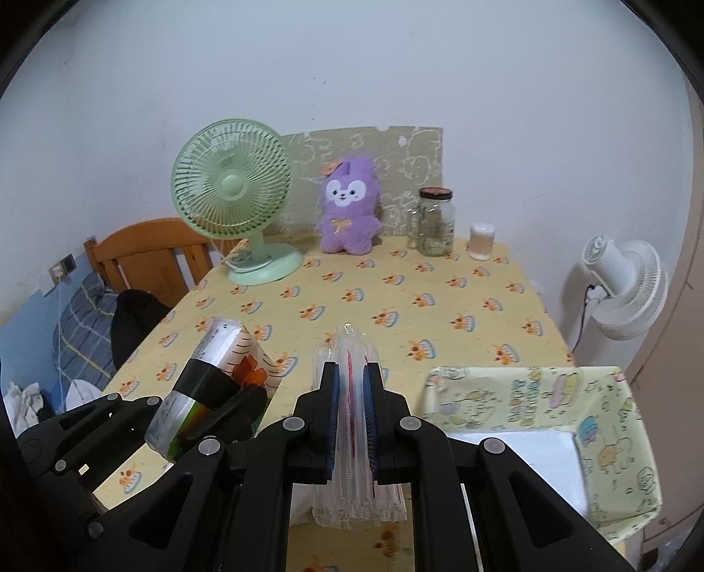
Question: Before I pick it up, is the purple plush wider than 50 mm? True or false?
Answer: true

